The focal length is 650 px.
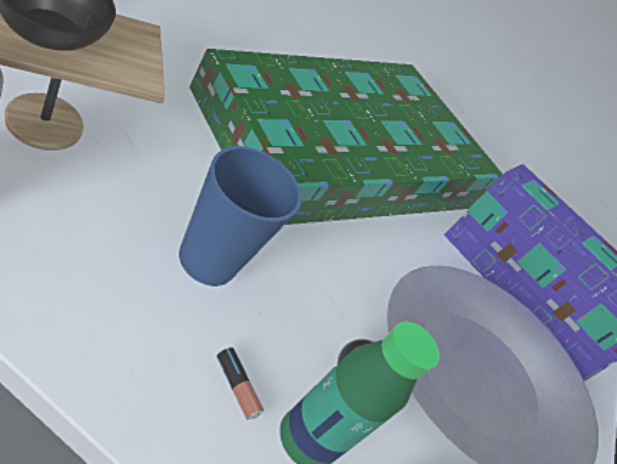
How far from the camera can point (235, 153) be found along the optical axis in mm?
498

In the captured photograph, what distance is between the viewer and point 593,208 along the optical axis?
3.049 ft

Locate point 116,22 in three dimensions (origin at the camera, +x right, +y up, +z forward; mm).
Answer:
(-163, 179, 525)

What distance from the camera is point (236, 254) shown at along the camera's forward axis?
1.619 ft

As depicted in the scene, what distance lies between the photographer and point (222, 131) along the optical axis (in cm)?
63.8

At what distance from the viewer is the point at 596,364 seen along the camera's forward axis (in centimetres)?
66.6

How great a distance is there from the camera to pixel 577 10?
5.035 feet

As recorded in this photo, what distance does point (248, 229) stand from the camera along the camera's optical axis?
0.468 meters

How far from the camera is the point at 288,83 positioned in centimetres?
67.6

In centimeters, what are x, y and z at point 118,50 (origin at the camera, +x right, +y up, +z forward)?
(-15.4, 14.7, 50.1)

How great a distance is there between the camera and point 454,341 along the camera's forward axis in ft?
2.050

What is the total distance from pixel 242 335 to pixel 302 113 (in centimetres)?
24.6

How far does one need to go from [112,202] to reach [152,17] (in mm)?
308

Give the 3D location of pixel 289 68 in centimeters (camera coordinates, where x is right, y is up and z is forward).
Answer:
(-2.0, 17.8, 69.7)
